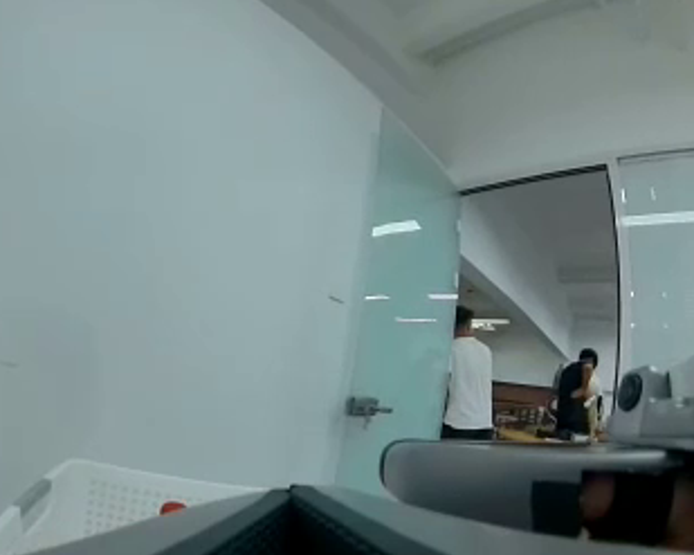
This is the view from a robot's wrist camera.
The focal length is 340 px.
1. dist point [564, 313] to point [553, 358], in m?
0.79m.
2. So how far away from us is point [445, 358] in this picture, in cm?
193cm.
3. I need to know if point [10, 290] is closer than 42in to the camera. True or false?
True.
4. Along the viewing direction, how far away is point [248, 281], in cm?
109cm.
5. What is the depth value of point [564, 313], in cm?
516cm.
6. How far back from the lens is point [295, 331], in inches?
48in.
